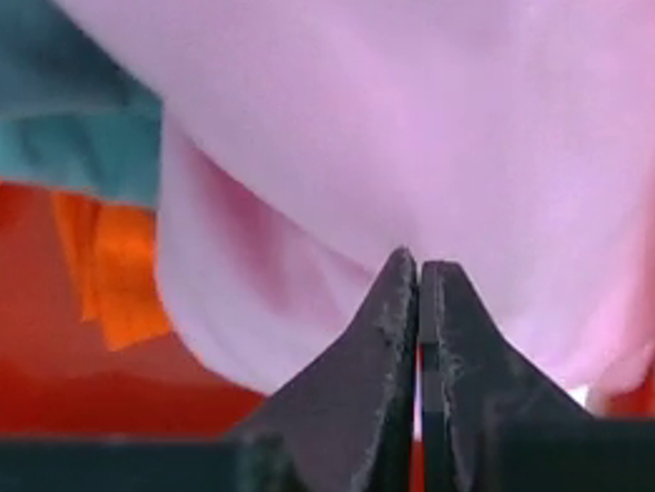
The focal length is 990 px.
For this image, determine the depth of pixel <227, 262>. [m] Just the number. 0.239
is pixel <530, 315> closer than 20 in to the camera Yep.
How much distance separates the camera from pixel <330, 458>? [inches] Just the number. 3.1
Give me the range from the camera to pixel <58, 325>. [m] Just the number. 0.341
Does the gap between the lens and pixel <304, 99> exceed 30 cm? Nope.
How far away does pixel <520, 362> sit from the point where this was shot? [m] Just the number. 0.101
